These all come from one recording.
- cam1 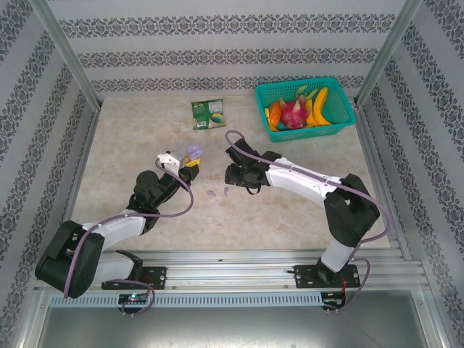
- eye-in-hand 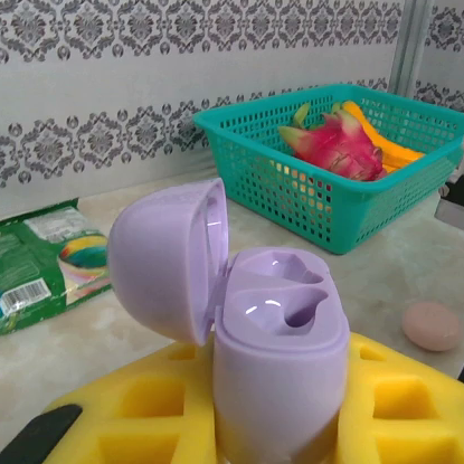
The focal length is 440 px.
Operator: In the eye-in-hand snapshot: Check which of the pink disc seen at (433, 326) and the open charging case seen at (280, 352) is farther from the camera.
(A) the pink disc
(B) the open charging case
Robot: (A) the pink disc
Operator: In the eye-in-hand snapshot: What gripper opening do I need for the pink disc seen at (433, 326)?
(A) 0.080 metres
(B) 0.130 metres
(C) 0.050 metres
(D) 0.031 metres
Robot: (C) 0.050 metres
